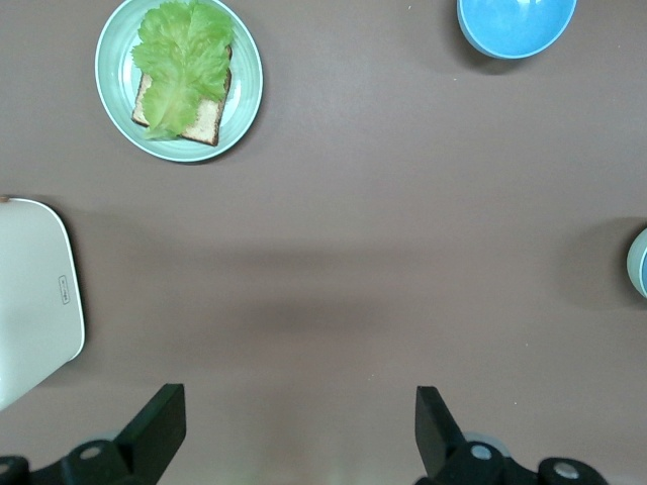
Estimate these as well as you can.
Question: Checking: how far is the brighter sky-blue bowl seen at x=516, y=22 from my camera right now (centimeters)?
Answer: 48.2 centimetres

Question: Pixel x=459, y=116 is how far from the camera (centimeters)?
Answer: 51.2 centimetres

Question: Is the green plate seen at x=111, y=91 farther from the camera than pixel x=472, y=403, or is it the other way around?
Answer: pixel x=472, y=403

